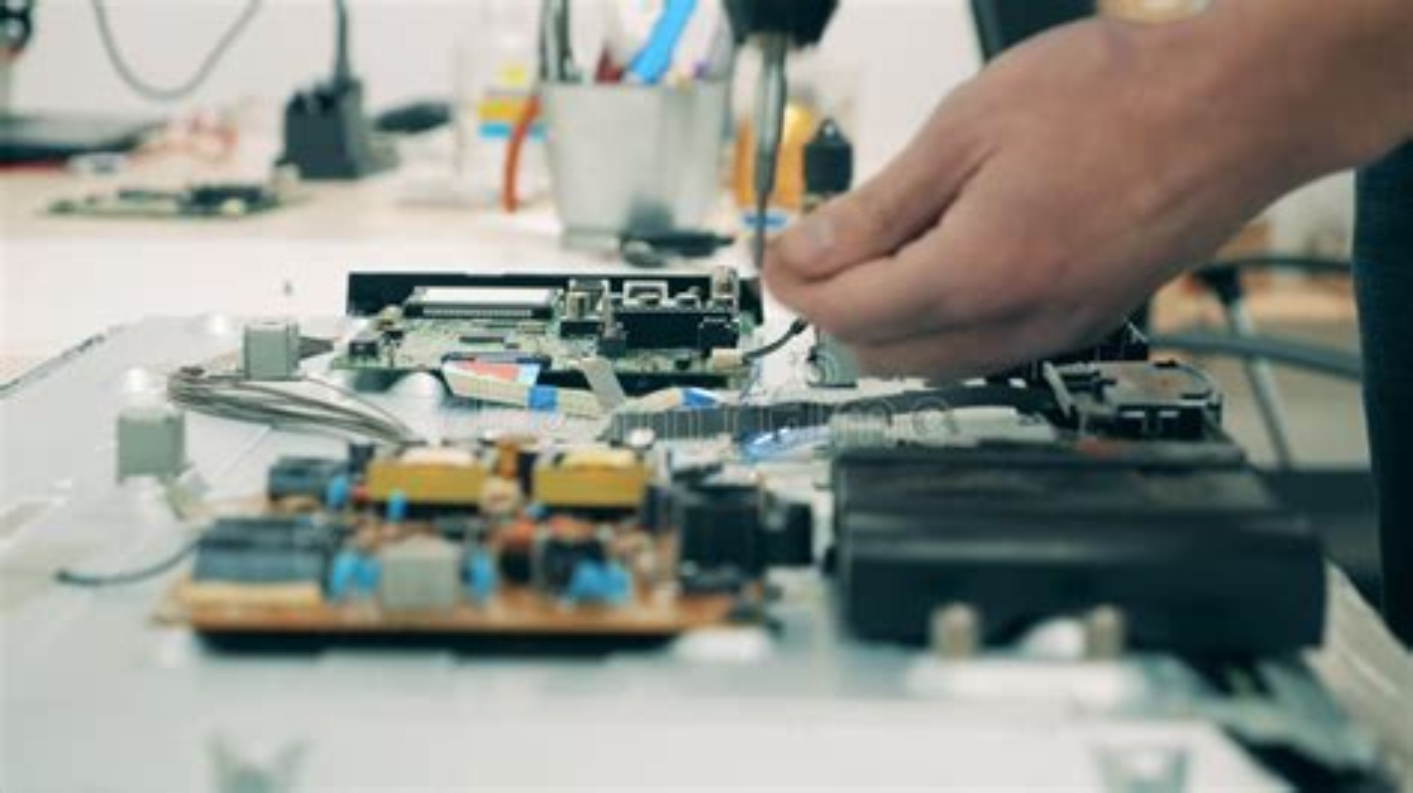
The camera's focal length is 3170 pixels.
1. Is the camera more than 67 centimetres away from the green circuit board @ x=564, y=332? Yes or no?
Yes.
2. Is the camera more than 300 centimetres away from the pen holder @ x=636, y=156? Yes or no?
No.
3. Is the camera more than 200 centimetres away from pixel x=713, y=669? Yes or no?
No.
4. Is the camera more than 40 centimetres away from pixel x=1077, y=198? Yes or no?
Yes.
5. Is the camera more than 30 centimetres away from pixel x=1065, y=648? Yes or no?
Yes.
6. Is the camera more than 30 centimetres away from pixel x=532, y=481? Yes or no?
Yes.
